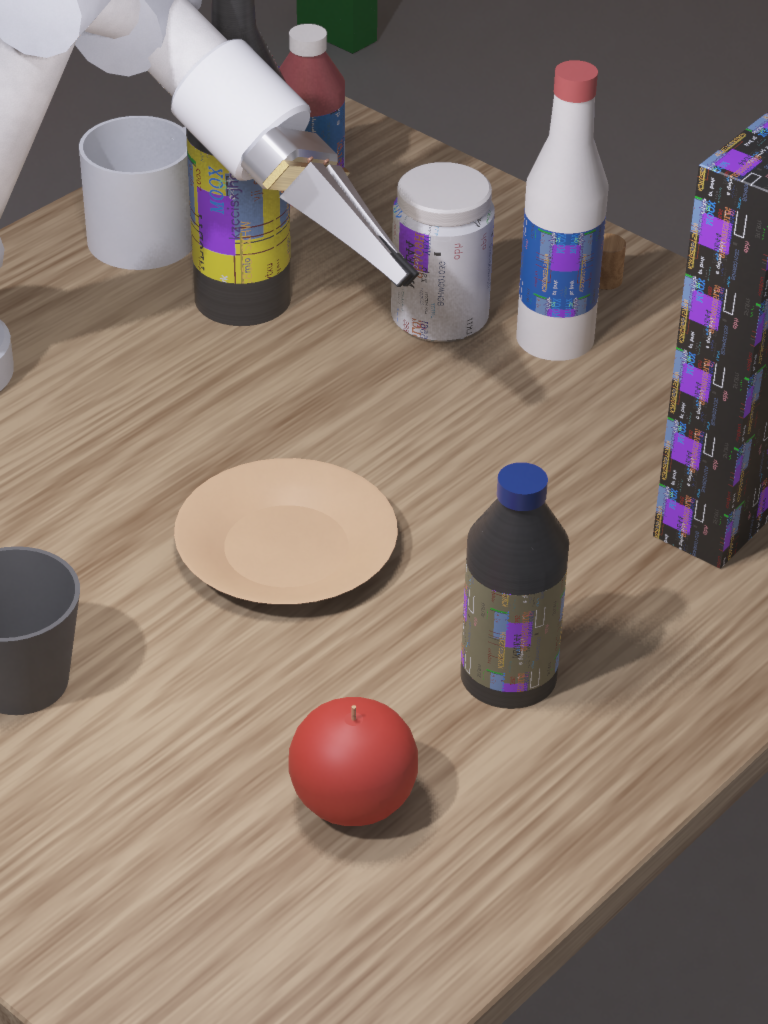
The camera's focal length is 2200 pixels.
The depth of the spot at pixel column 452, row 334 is 1.68 m.
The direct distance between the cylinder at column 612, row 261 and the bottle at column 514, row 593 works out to 0.48 m.
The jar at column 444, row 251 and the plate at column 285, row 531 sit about 0.26 m from each other.
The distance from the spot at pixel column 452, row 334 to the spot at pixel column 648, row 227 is 1.91 m.
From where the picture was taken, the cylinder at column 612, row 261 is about 1.73 m away.
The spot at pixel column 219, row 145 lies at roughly 1.46 m from the camera.
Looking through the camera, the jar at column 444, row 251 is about 1.63 m away.
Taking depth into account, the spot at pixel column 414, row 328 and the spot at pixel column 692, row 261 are 0.36 m apart.
